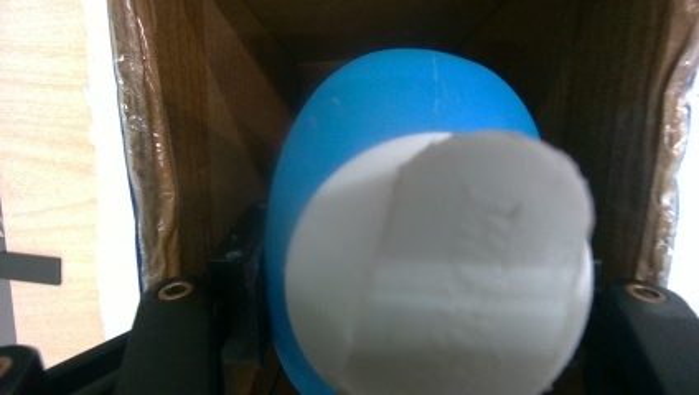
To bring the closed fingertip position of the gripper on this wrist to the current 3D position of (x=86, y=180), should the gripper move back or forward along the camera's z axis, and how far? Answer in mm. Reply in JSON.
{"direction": "forward", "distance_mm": 131}

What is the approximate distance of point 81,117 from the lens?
0.238 meters

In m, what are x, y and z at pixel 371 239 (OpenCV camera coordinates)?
(0.004, 0.007, 0.061)

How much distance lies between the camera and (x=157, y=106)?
0.087m

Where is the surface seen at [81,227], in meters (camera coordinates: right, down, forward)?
(-0.189, 0.021, 0.250)

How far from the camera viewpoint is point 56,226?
250 millimetres

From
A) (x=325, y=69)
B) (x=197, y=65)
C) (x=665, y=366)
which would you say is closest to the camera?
(x=665, y=366)

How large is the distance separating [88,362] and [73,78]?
0.792ft

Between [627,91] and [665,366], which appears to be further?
[627,91]

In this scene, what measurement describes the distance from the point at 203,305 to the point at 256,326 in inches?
0.52

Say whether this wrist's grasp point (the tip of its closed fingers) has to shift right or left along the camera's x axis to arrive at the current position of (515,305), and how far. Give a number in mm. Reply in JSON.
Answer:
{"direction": "right", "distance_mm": 18}

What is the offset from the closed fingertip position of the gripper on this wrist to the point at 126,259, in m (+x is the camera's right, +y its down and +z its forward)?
(-0.168, 0.036, 0.138)

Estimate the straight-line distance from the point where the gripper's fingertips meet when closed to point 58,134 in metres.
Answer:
0.248

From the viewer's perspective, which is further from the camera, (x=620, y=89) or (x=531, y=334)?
(x=620, y=89)

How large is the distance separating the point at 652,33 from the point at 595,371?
0.258 feet

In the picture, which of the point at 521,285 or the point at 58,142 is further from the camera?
the point at 58,142

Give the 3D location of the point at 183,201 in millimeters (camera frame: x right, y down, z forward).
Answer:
(-41, 1, 87)

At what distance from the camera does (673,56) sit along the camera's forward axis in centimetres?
8.1

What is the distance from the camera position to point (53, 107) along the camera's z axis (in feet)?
0.781

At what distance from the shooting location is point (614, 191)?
0.316 ft

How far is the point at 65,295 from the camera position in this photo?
259mm

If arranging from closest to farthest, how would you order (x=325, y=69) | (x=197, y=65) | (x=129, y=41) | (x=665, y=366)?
1. (x=665, y=366)
2. (x=129, y=41)
3. (x=197, y=65)
4. (x=325, y=69)

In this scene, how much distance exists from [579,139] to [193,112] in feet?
0.357

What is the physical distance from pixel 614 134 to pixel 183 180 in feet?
0.387

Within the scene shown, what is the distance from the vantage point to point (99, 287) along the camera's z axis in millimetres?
257

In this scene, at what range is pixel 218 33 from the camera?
0.117m
